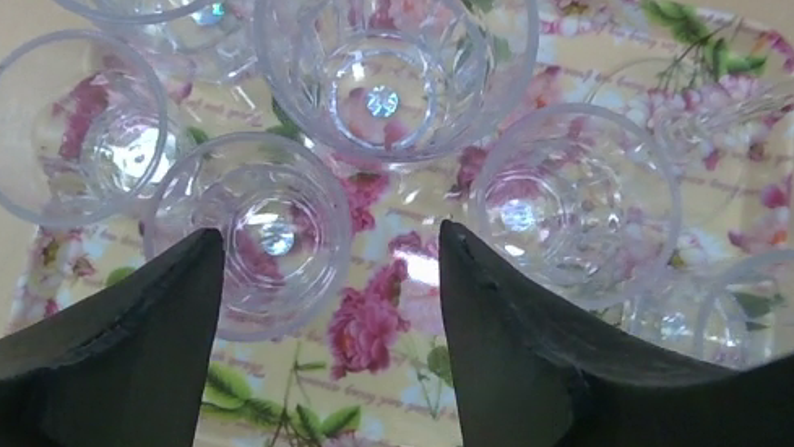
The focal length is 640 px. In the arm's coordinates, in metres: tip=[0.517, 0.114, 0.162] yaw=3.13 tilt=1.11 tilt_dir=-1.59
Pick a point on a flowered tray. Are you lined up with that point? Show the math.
Flowered tray: pixel (346, 397)
Spot straight below the gripper: (337, 272)
Offset right in the image ≈ 0.004 m
Offset up in the image ≈ -0.049 m
Image right, in the arm's axes = (cos(yaw), sin(yaw)) = (cos(3.13), sin(3.13)) = (-1.000, 0.012)
Image up, in the arm's axes = (-sin(yaw), cos(yaw)) = (-0.012, -1.000)
Move = offset right × image right + offset up × image up = 0.004 × (-1.000, 0.012) + (-0.049) × (-0.012, -1.000) = (-0.003, 0.049) m
Target = tip + move = (0.517, 0.114) + (-0.003, 0.049) = (0.514, 0.163) m
Length of the move = √((-0.003)² + 0.049²) = 0.049 m
Lined up (within 0.02 m)? 0.049 ≥ 0.02, so no
